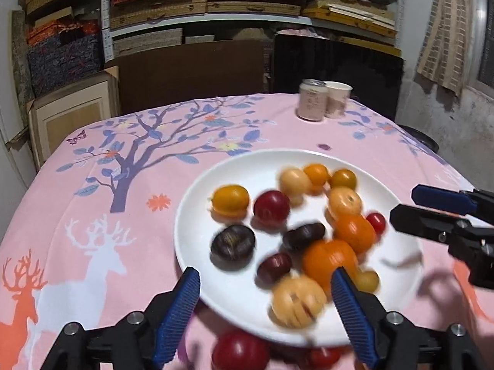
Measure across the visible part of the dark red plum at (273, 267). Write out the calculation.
Real size ≈ 3.2 cm
Edges: (258, 279), (289, 256)
Apparent size = sqrt((289 - 258)^2 + (279 - 256)^2) = 39 px
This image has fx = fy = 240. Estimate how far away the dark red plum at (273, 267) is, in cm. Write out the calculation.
Distance from the camera = focal length * real size / apparent size = 240 * 3.2 / 39 = 19.7 cm
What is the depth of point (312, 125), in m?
0.488
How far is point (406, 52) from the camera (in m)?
1.206
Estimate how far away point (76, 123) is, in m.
0.916
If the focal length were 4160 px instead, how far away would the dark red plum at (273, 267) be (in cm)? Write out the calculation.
Distance from the camera = focal length * real size / apparent size = 4160 * 3.2 / 39 = 341.3 cm
